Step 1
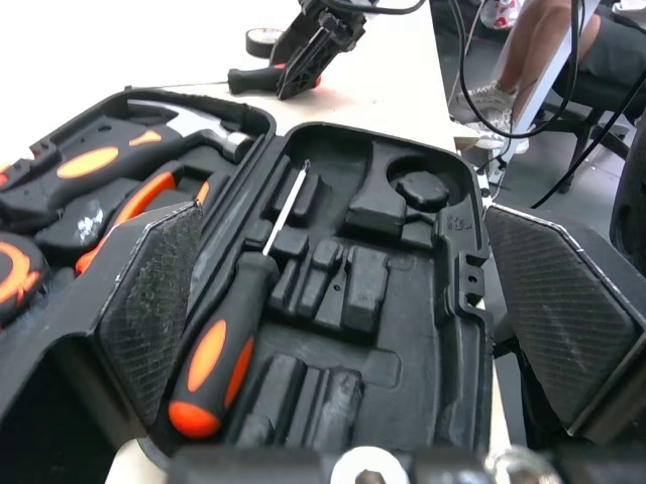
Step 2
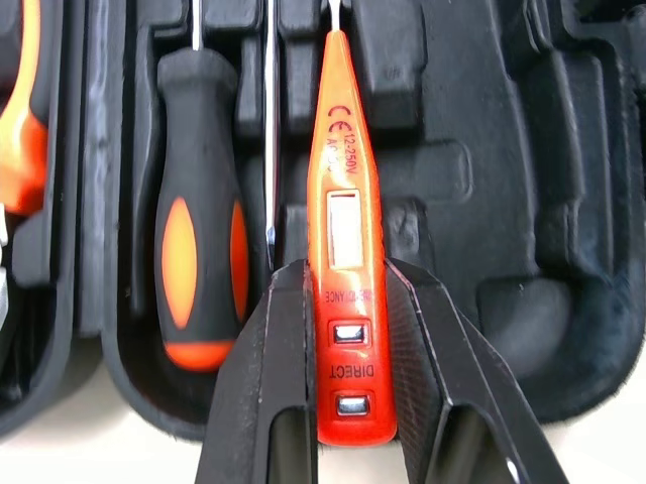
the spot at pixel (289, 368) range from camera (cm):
6
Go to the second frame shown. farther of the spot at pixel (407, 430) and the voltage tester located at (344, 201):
voltage tester located at (344, 201)
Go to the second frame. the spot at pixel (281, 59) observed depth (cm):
12
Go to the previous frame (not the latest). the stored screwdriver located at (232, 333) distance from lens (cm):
18
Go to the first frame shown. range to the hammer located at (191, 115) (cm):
30
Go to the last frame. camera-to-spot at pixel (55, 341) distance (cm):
11
